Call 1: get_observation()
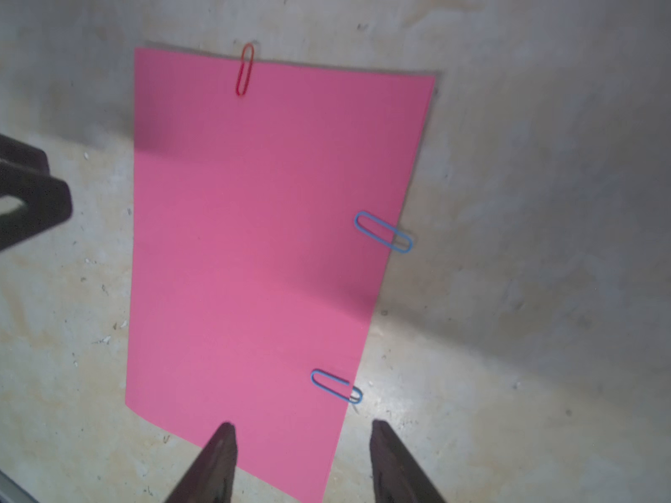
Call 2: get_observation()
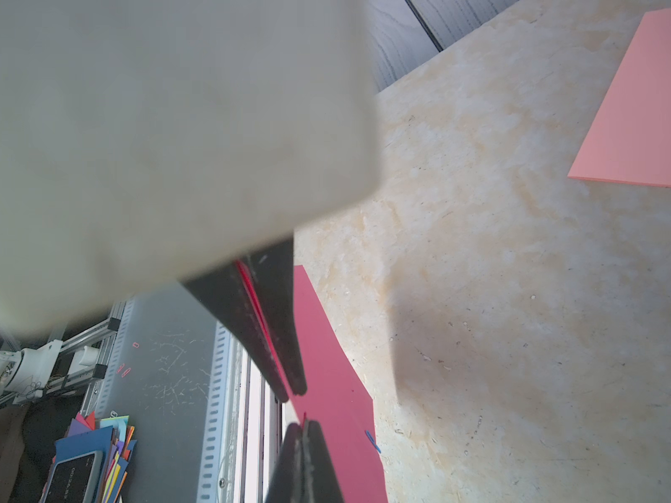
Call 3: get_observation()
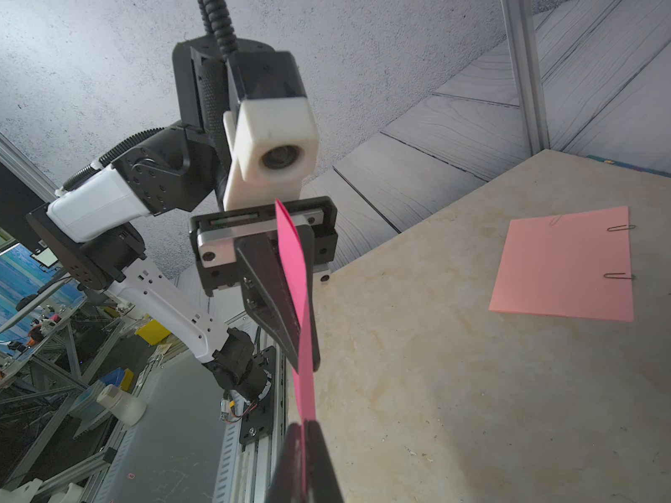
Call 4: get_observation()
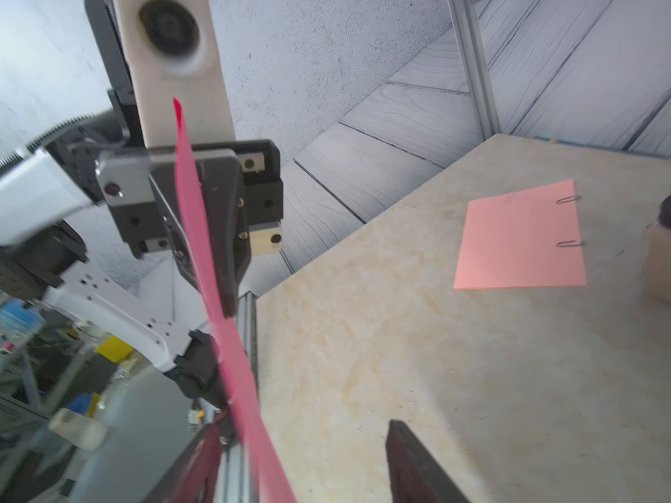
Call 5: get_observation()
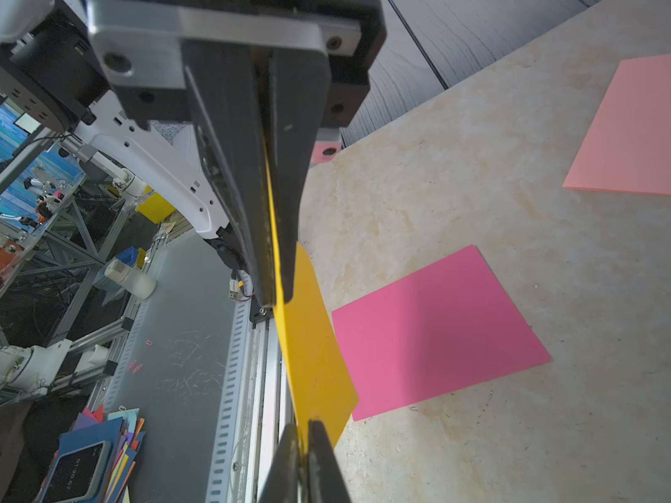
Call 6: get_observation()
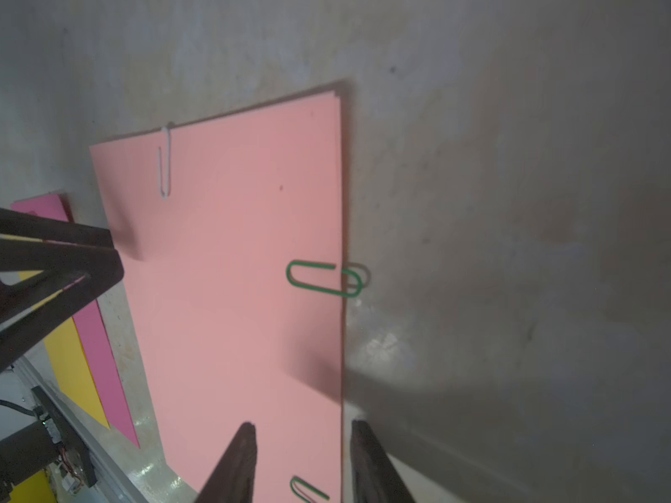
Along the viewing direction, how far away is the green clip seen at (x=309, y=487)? The green clip seen at (x=309, y=487) appears at a camera distance of 11.4 cm.
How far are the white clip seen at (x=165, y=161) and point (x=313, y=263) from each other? The estimated distance from point (x=313, y=263) to the white clip seen at (x=165, y=161) is 7.9 cm.
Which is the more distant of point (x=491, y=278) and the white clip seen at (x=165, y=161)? In this photo, of point (x=491, y=278) and the white clip seen at (x=165, y=161), the more distant one is the white clip seen at (x=165, y=161).
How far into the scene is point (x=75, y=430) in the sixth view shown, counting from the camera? In camera coordinates, point (x=75, y=430) in the sixth view shown has a depth of 33.1 cm.
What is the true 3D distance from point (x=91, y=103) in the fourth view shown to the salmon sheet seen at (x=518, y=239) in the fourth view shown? Point (x=91, y=103) in the fourth view shown and the salmon sheet seen at (x=518, y=239) in the fourth view shown are 76.7 cm apart.
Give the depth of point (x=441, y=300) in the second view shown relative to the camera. Measured from the camera, point (x=441, y=300) in the second view shown is 32.8 cm away.
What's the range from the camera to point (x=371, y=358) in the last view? In camera coordinates, point (x=371, y=358) in the last view has a depth of 8.5 cm.
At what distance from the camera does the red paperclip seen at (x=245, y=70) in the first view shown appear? The distance between the lens and the red paperclip seen at (x=245, y=70) in the first view shown is 13.4 cm.
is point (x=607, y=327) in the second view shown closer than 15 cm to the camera Nope
